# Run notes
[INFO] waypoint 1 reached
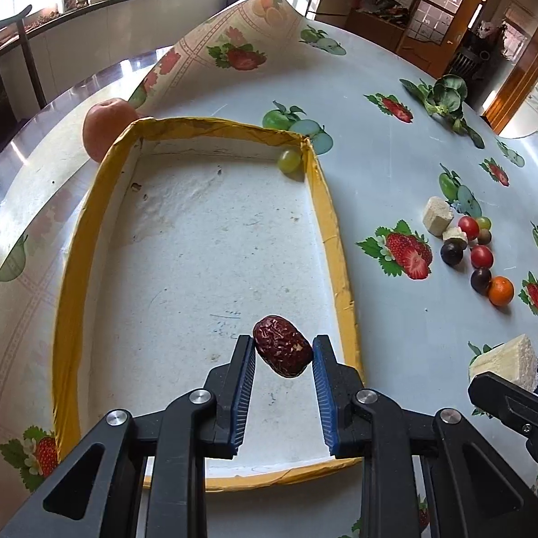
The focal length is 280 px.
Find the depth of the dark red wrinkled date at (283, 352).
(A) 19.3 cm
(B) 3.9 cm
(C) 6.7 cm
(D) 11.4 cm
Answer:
(D)
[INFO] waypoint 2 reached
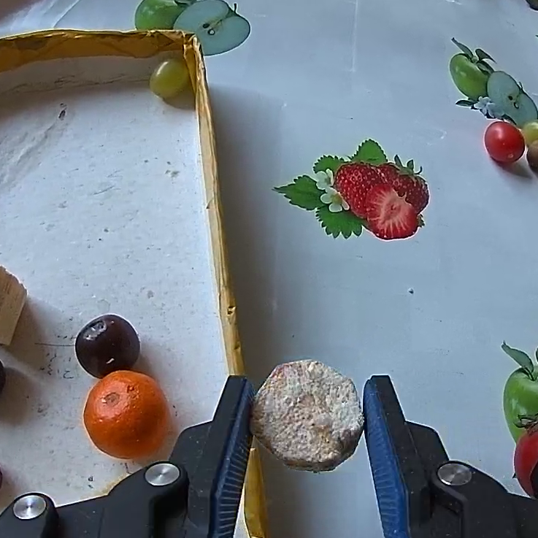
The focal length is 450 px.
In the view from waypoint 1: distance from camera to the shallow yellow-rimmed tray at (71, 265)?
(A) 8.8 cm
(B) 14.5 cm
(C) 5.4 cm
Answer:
(B)
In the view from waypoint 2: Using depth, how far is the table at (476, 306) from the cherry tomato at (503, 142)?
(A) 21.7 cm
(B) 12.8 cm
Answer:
(B)
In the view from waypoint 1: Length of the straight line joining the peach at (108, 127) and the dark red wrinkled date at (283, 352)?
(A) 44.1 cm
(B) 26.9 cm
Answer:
(B)
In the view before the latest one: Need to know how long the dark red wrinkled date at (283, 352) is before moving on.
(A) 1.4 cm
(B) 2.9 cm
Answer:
(B)
